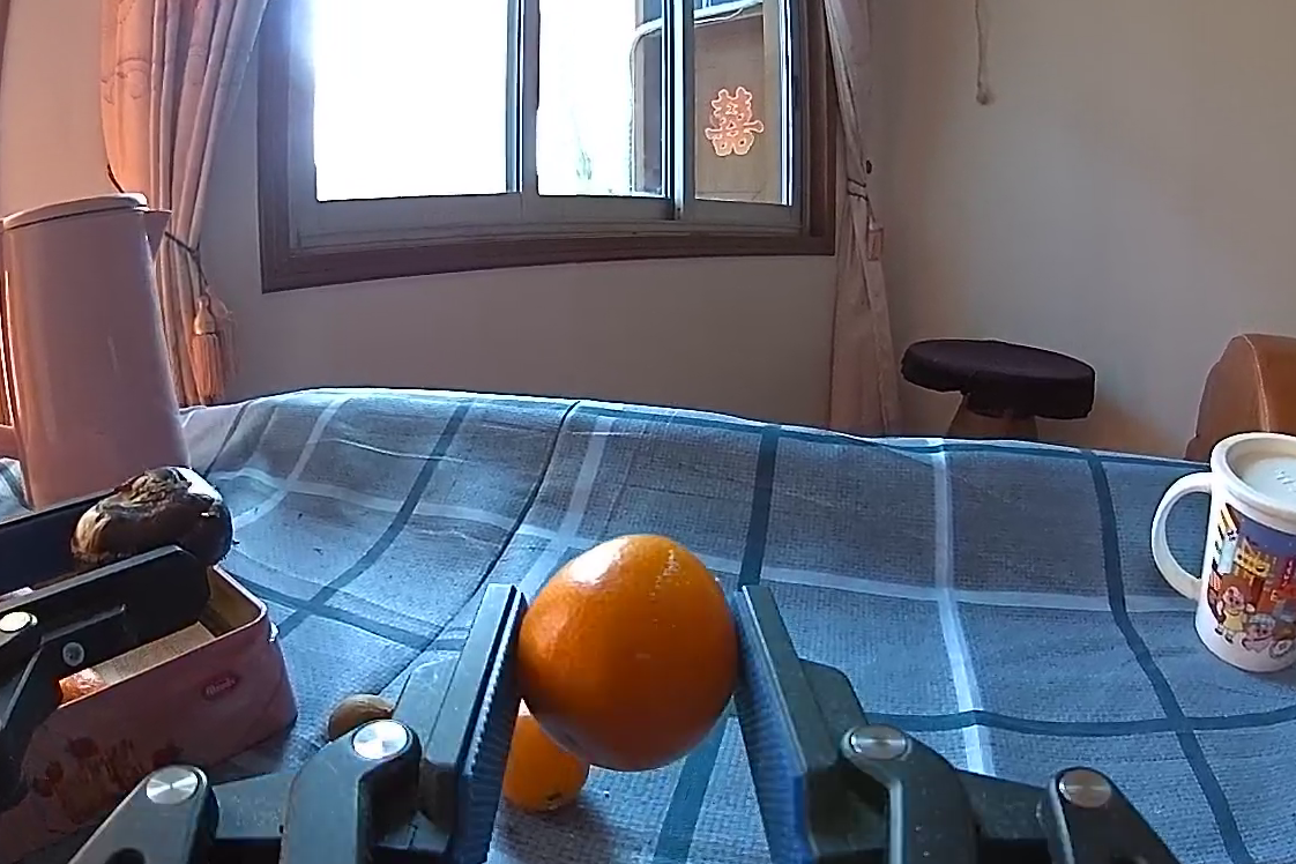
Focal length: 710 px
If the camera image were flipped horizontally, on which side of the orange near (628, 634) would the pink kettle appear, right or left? right
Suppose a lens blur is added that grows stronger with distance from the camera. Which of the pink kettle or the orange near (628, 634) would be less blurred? the orange
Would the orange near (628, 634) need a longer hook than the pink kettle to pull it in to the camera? no
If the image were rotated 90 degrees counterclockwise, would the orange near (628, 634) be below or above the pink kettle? above
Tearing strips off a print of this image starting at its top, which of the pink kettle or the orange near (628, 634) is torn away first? the pink kettle
